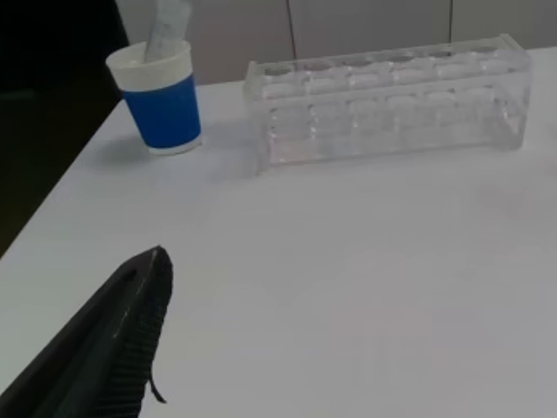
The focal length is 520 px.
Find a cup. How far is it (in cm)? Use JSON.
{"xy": [156, 84], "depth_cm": 46.7}
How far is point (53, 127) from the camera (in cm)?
265.0
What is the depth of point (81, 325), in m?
0.09
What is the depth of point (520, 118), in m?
0.45
